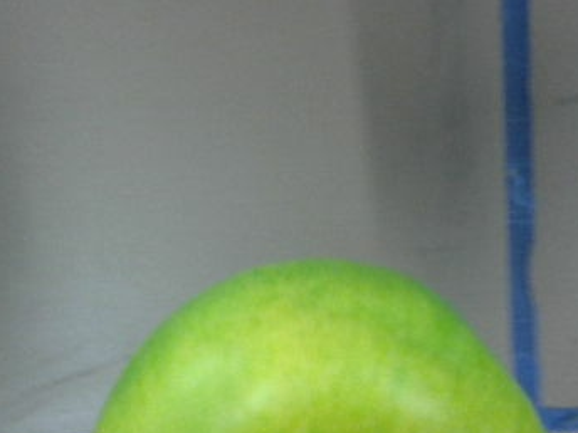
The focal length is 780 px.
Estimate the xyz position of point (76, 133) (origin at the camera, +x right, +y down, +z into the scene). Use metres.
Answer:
(-0.078, -0.031, 0.283)

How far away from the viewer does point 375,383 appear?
130 millimetres

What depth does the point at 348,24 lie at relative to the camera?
27.9 centimetres

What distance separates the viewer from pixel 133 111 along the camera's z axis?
0.283 m

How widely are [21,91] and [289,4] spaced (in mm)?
103

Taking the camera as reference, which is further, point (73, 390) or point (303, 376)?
point (73, 390)

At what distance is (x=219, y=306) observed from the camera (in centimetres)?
14.7

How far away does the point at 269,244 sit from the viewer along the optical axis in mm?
291

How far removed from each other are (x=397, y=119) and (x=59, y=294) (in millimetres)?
141

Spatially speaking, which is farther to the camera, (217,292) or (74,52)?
(74,52)

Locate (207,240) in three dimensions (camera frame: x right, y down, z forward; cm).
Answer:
(-3.0, 0.9, 29.0)

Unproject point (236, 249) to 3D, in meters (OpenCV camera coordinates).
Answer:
(-0.020, 0.012, 0.291)

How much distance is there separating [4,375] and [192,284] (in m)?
0.081

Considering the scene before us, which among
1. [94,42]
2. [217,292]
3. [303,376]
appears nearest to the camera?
[303,376]

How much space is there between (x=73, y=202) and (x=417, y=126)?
0.426 ft

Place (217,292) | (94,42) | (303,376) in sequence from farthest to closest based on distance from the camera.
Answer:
(94,42) → (217,292) → (303,376)

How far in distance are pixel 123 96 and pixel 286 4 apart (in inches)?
2.67

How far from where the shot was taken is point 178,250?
0.291m

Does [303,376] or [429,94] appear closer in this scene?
[303,376]

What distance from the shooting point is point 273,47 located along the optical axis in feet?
0.918

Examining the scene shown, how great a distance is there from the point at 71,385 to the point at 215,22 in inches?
5.79

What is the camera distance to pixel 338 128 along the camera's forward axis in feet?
0.934

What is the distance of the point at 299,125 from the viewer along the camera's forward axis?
284 mm
